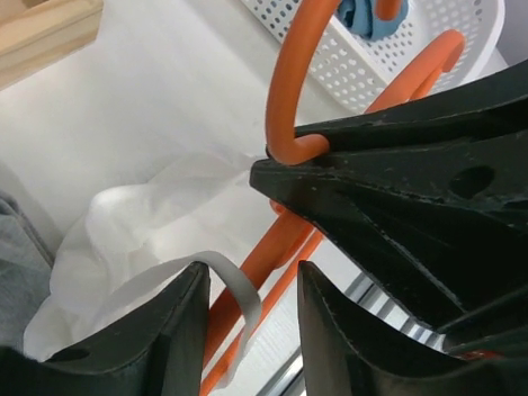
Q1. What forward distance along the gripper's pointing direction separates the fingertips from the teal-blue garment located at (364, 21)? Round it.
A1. 0.37 m

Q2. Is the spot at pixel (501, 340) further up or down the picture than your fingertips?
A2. down

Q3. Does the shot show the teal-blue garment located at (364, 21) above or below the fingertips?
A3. above

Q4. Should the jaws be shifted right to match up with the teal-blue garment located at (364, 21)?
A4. yep

